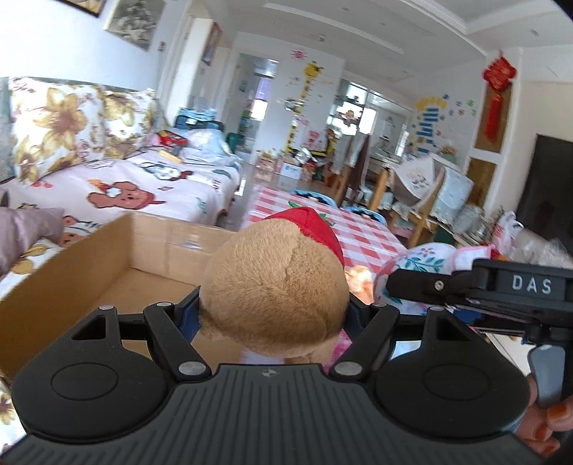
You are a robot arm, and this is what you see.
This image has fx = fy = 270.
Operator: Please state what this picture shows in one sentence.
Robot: A black gripper holds a rounded brown, soft-looking object with a red top beside an open cardboard box in a bright, cluttered room.
Operator: how far away is the point at (x=339, y=71) from the camera in this shot
[feet] Leave out the unit.
Robot: 11.7
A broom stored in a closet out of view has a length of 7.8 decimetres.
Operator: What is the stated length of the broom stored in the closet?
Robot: The stated length of the broom is 7.8 decimetres.
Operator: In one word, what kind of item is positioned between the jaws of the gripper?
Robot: Toy
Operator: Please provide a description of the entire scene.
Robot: The scene is a bright interior with white walls, a high ceiling and recessed lights. A cushioned piece of furniture with floral pillows and a patterned cover stands on the left, near an open cardboard box, while a surface with a red and white striped covering extends towards the back. In the foreground, a black gripper holds a rounded brown object with a red top.
